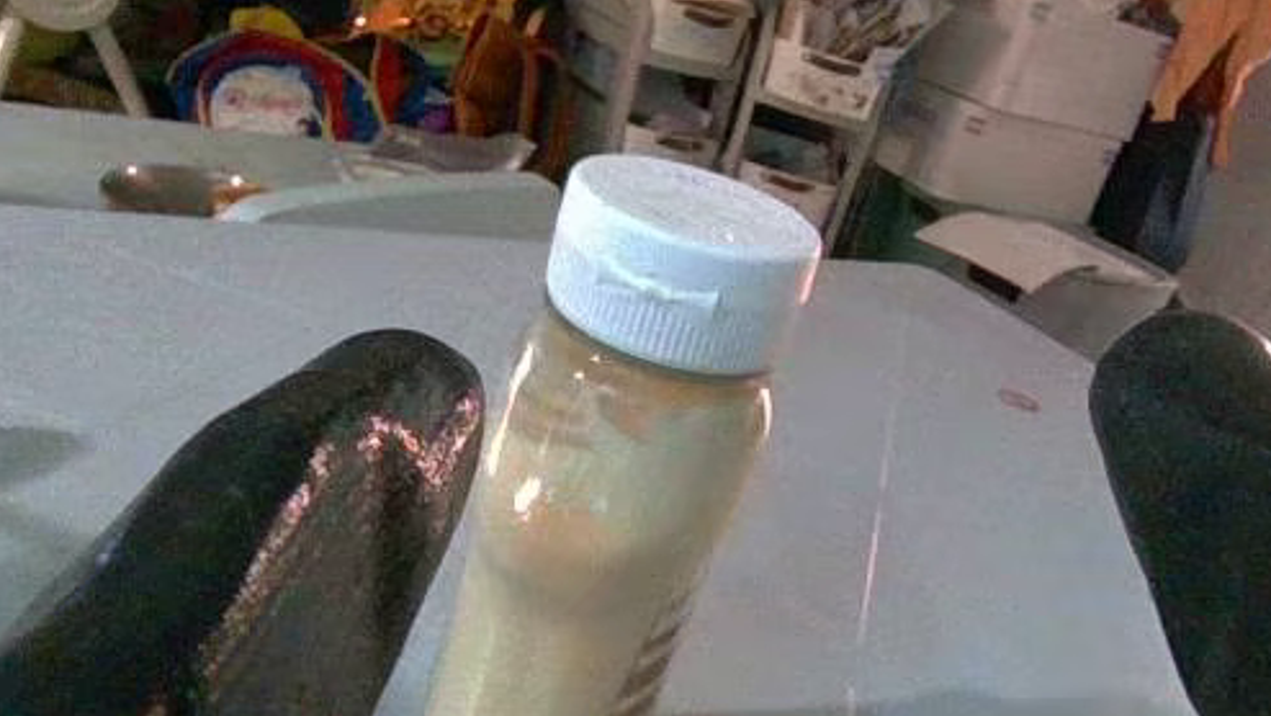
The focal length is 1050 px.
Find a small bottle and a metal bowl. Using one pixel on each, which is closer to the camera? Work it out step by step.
Small bottle: at (636, 423), depth: about 15.2 cm
Metal bowl: at (137, 186), depth: about 108.0 cm
Compare the depths: 15.2 < 108.0
Closer: small bottle
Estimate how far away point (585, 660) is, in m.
0.17
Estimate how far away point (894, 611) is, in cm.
33.7
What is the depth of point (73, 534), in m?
0.26
